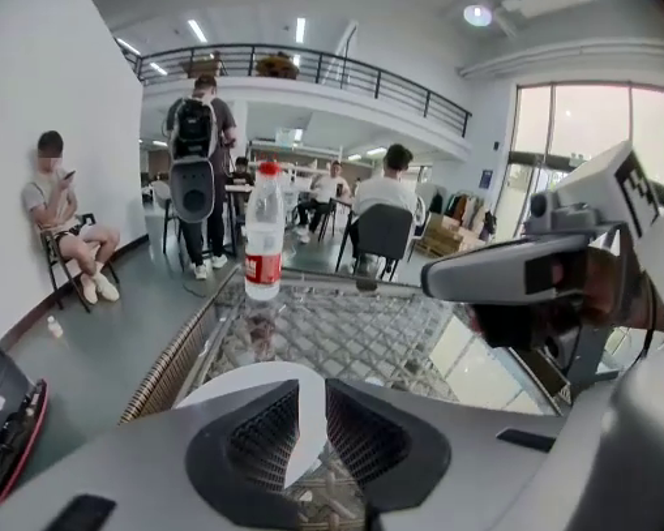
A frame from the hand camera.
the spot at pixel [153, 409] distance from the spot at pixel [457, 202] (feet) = 18
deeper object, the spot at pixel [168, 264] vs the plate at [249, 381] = spot at pixel [168, 264]
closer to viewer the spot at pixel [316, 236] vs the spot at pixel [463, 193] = spot at pixel [316, 236]
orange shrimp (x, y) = orange shrimp not visible
